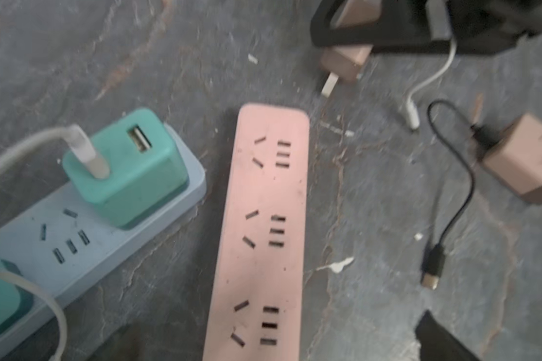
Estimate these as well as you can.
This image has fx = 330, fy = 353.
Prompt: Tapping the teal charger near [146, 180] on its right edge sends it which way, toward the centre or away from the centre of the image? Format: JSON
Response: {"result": "away from the centre"}

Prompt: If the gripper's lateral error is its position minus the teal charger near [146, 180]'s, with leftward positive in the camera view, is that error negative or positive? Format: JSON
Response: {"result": "negative"}

